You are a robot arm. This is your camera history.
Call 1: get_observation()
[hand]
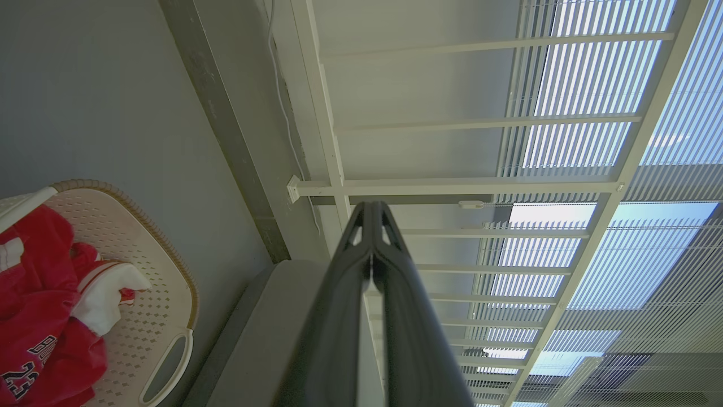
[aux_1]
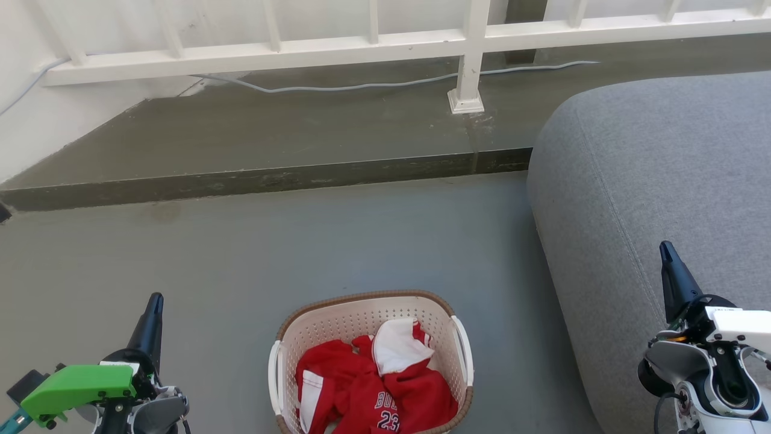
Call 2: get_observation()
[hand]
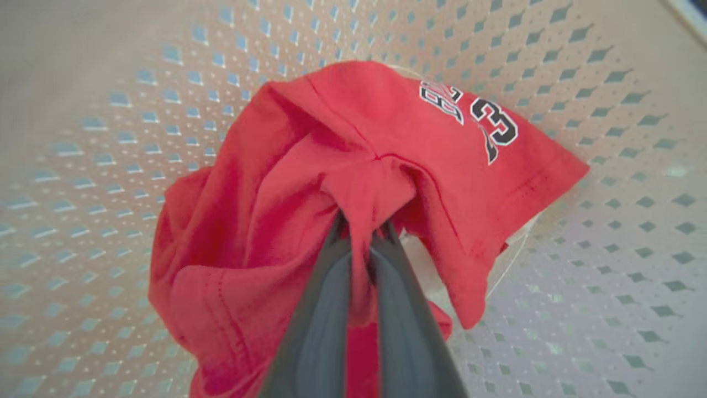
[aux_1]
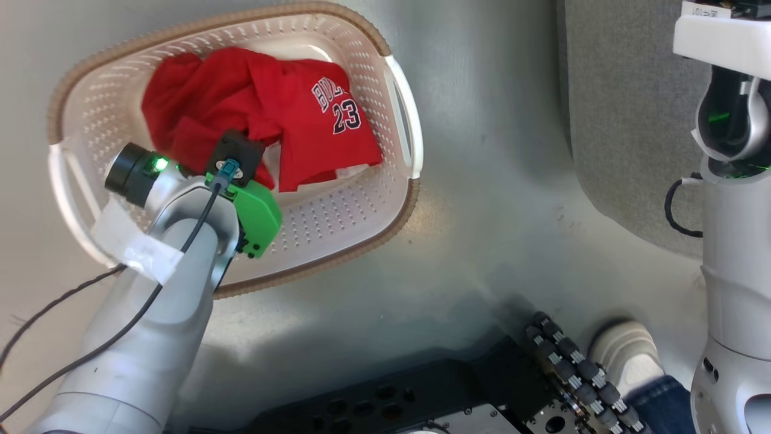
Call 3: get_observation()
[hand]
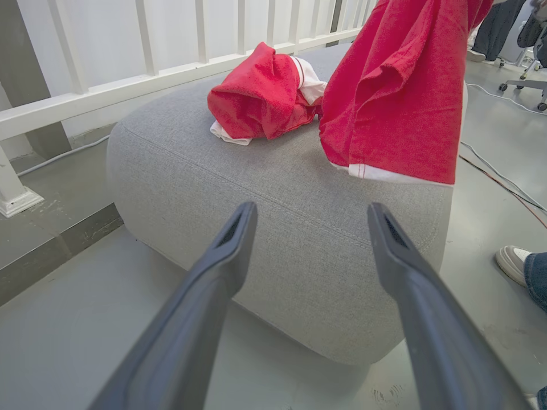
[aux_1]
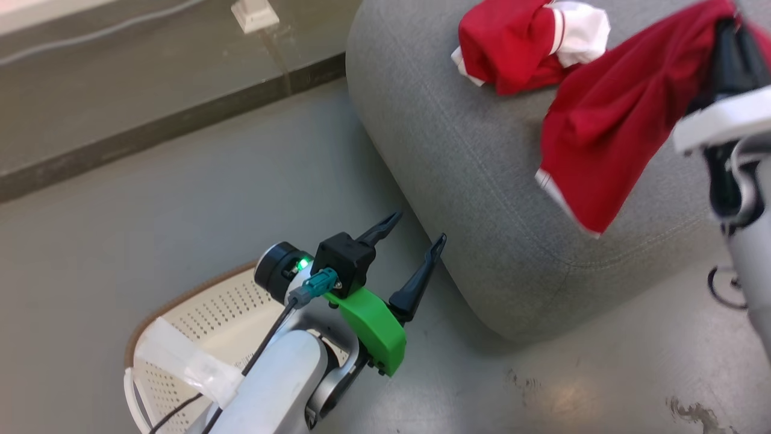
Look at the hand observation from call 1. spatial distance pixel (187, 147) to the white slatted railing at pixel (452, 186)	703 millimeters
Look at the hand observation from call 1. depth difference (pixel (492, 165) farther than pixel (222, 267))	349 millimeters
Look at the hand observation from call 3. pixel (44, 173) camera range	715 millimeters
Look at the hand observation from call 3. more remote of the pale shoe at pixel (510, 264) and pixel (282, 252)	the pale shoe at pixel (510, 264)
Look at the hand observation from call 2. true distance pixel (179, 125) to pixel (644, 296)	219 millimeters
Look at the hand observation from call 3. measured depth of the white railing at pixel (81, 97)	634 millimeters
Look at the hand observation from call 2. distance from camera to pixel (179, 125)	117 millimeters
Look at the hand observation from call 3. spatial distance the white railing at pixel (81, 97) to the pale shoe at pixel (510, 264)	1122 millimeters
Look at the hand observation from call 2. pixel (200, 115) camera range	122 millimeters
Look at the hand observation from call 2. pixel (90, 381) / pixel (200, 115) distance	123 millimeters
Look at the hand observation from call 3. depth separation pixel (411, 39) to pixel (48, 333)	300 millimeters
